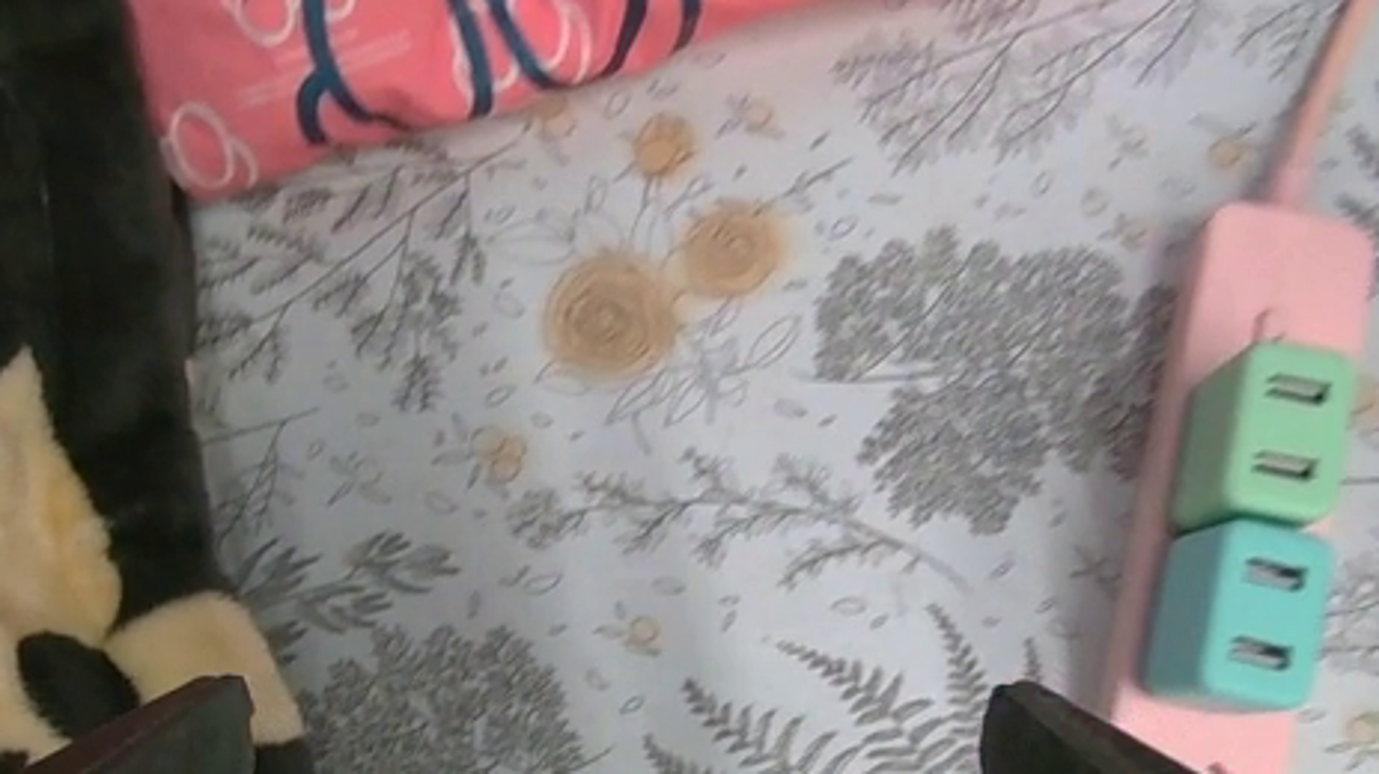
Input: Please state whether the pink power strip is down or up from the teal plug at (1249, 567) in the image frame.
Output: Up
Input: At a 0.01 metres opening, is the teal plug narrow enough for the gripper fingers?
Output: No
